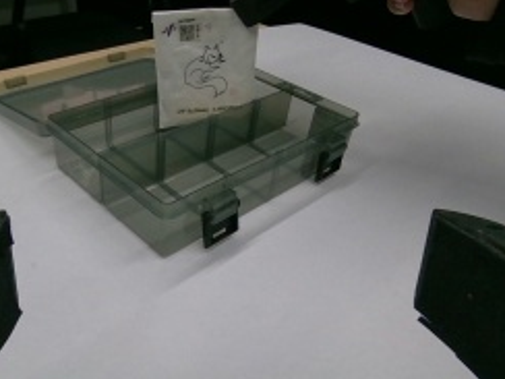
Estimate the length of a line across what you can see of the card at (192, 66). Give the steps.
Physical size ≈ 7.4 cm
Opposite edges: (155, 69), (252, 62)
Size in the image = √((252 − 155)² + (69 − 62)²) = 97 px
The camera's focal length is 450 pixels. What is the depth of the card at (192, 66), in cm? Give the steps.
Distance = focal length × physical size ÷ size in the image = 450 × 7.4 ÷ 97 = 34.3 cm
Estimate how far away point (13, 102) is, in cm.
39.5
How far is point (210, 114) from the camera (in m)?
0.356
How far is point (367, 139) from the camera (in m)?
0.402
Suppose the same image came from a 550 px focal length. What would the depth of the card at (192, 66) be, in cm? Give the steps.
Distance = focal length × physical size ÷ size in the image = 550 × 7.4 ÷ 97 = 42.0 cm
